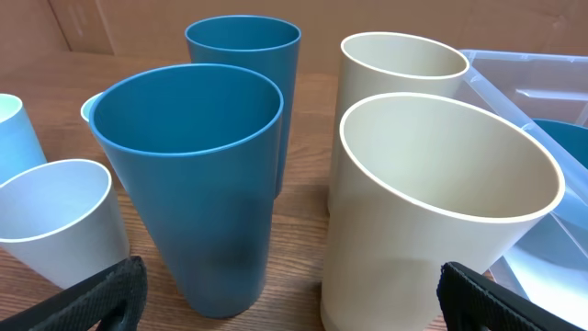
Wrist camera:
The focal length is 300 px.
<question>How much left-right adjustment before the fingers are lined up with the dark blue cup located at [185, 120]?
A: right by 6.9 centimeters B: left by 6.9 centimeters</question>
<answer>B</answer>
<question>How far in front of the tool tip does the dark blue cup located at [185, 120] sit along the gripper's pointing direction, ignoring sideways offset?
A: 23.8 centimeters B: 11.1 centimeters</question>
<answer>B</answer>
